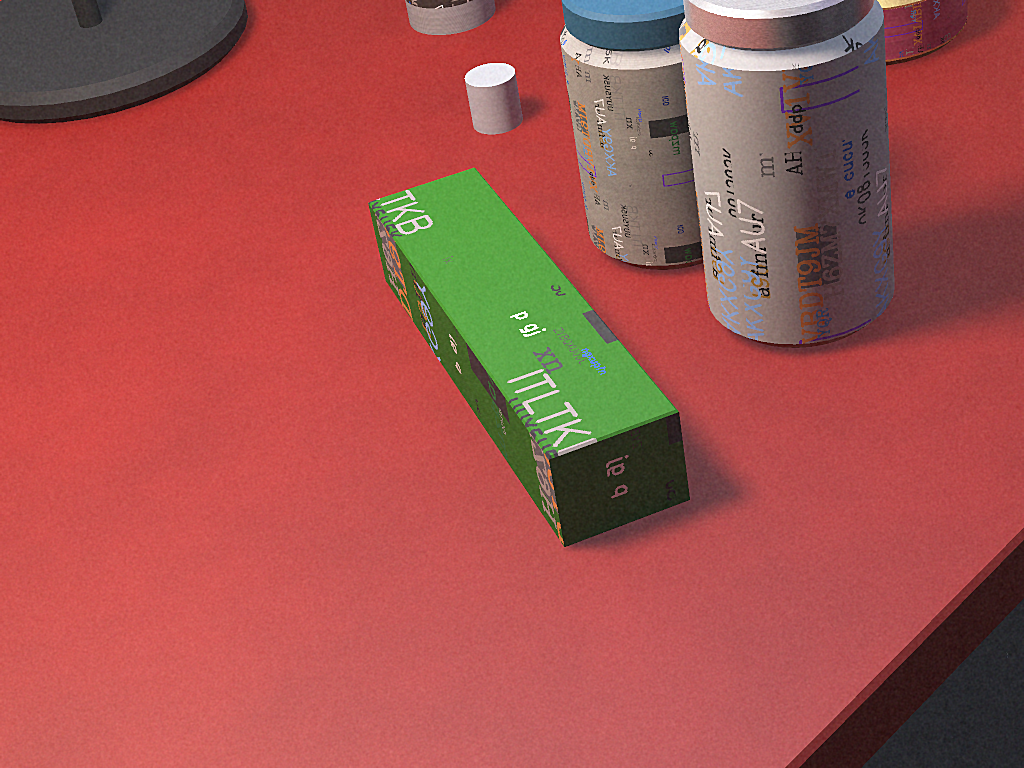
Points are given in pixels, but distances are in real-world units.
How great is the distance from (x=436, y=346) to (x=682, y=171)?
11.7 centimetres

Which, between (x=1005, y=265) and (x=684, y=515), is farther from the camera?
(x=1005, y=265)

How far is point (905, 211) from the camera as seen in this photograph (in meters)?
0.781

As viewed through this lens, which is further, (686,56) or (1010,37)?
(1010,37)

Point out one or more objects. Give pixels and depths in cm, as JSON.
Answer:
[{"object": "cylinder", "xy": [494, 98], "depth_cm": 87.6}]

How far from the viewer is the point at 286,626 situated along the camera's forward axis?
0.633 meters

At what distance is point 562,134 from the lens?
87.7 cm

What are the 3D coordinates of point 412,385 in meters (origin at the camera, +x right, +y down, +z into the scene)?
(-0.038, 0.001, 0.734)

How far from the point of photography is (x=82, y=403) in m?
0.758

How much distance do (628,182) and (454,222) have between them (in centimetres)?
7.0

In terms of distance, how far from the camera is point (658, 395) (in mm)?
639

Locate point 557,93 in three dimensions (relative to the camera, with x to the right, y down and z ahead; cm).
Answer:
(2.2, -13.9, 91.1)

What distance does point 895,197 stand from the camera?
79.1 centimetres

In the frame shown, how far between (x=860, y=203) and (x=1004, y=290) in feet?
0.273

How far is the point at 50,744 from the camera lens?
605mm

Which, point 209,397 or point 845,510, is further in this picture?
point 209,397

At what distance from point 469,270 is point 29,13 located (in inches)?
17.13

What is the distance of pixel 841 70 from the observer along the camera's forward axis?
646 mm
